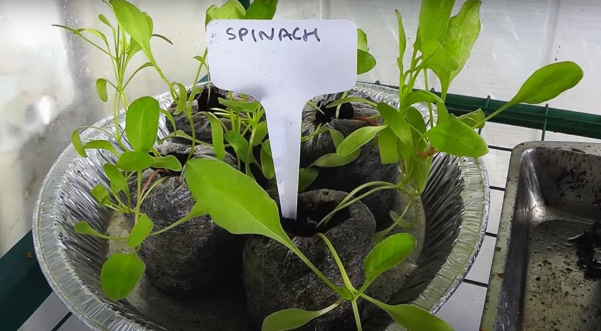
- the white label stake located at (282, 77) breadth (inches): 2.2
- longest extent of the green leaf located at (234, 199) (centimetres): 4.7
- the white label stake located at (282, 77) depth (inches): 12.9
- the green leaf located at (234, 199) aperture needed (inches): 0.8
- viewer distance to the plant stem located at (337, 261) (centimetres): 31.1
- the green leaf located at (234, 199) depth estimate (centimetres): 28.6
